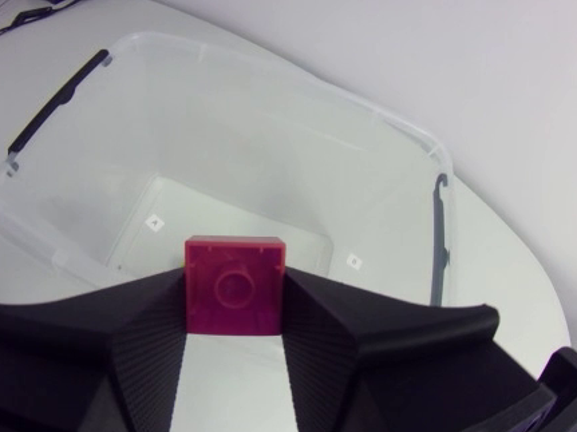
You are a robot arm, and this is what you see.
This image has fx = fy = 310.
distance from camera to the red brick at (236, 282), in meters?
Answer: The camera is 0.093 meters from the red brick at (236, 282).
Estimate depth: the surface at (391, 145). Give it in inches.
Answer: That's 9.2 inches.
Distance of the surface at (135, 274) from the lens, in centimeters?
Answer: Close to 27.9 centimeters.
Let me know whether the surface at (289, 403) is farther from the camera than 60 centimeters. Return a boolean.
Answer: False
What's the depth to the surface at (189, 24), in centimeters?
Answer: 49.3 centimeters or so.
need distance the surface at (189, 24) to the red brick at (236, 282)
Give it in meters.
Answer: Close to 0.591 meters.
